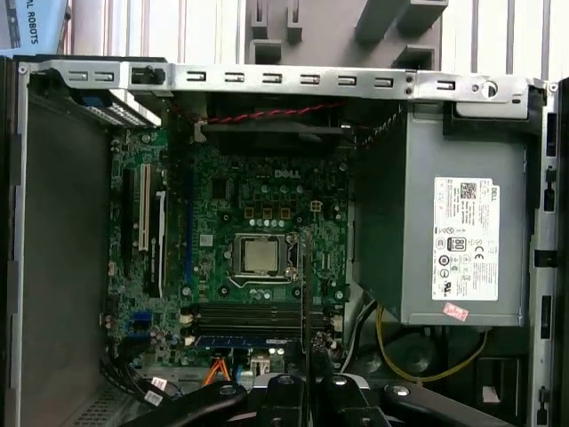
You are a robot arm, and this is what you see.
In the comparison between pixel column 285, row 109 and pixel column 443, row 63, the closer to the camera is pixel column 285, row 109.
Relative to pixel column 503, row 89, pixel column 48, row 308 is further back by 6 centimetres.
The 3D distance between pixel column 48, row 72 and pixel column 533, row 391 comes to 35 centimetres.
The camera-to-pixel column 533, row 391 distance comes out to 21 centimetres.
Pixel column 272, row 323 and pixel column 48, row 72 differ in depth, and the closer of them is pixel column 48, row 72.
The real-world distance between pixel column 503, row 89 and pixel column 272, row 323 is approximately 28 centimetres.
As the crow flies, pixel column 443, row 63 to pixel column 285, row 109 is 26 centimetres.
